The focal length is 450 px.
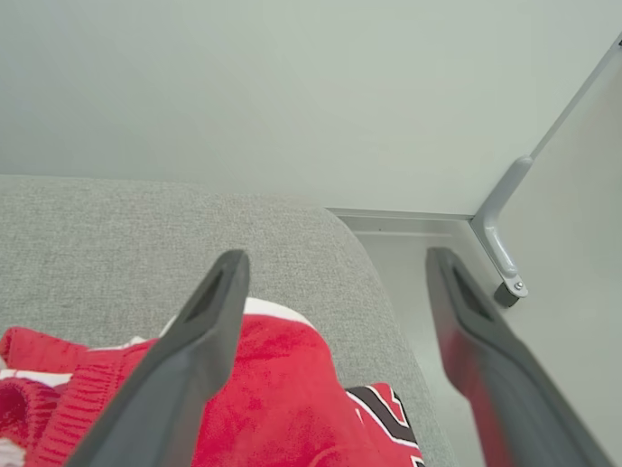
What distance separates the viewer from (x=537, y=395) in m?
0.069

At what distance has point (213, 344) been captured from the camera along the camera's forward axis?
3.34 inches

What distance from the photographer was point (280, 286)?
0.315m

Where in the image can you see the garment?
[284, 446]

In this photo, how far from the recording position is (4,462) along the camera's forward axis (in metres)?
0.162

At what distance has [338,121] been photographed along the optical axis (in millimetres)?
681

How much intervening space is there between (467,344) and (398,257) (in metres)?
0.780

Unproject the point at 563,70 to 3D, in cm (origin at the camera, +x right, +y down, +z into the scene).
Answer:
(40.7, -26.2, 70.0)

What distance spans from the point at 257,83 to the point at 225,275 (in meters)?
0.553

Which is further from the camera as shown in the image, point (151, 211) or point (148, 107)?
point (148, 107)

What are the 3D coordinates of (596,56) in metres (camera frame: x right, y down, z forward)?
(0.461, -0.286, 0.698)

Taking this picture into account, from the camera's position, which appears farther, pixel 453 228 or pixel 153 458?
pixel 453 228

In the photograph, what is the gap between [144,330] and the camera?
0.844ft

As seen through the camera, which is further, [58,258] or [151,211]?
[151,211]

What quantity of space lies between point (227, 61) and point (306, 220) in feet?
0.986

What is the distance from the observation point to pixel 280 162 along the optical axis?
0.717 m

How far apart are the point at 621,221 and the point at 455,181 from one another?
774 millimetres

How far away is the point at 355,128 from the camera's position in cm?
69.9
